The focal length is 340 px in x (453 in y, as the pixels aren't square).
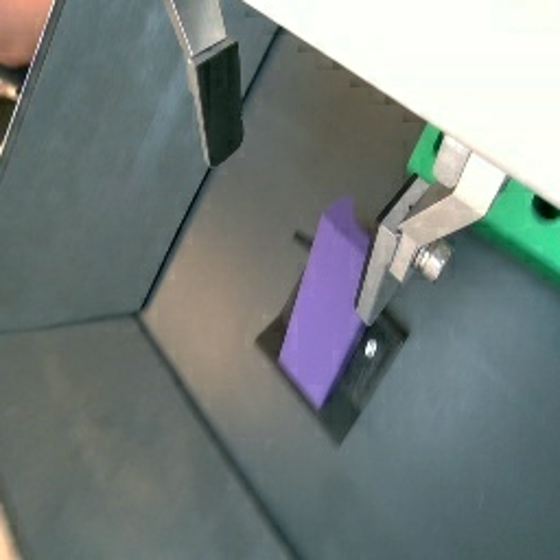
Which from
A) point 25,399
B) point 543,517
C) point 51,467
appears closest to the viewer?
point 543,517

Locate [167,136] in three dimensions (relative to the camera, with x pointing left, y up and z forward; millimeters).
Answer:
(133, 135, 426)

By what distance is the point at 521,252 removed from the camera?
0.282 metres

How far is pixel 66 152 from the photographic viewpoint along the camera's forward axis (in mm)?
413

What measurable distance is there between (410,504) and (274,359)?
6.77 inches

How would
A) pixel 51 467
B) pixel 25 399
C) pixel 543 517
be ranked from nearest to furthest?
1. pixel 543 517
2. pixel 51 467
3. pixel 25 399

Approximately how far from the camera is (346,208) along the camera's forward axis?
267 mm

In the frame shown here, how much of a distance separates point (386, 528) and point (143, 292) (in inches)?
14.69

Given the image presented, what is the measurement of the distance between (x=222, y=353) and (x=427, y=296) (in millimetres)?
246

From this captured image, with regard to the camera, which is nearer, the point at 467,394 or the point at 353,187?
the point at 467,394

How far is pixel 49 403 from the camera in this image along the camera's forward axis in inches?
16.73

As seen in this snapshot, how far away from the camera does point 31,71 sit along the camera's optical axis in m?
0.386

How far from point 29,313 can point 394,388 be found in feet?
1.559

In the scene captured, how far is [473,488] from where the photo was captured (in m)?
0.314

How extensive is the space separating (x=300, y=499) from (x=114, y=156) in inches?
14.99

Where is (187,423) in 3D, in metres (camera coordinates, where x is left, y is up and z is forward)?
(0.109, -0.136, 0.431)

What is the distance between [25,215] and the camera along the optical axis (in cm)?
42.7

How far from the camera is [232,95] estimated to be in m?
0.150

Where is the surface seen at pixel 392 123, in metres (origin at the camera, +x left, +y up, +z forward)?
(-0.125, 0.124, 0.358)

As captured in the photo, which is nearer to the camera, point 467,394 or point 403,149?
point 467,394

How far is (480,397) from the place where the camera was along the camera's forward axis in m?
0.315

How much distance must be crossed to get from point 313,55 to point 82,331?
1.349ft

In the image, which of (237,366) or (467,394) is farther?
(237,366)
